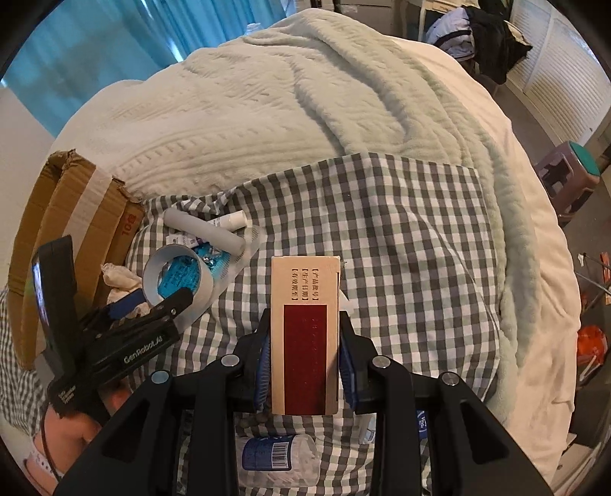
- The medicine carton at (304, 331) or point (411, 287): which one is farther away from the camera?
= point (411, 287)
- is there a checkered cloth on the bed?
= yes, there is
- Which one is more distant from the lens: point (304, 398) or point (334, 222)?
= point (334, 222)
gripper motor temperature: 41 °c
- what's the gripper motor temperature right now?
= the gripper motor is at 41 °c.
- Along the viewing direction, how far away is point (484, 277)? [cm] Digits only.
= 19.0
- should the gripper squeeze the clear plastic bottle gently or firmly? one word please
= gently
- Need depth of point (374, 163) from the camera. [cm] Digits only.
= 22.4
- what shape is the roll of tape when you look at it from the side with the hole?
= a round ring
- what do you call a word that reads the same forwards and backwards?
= a palindrome
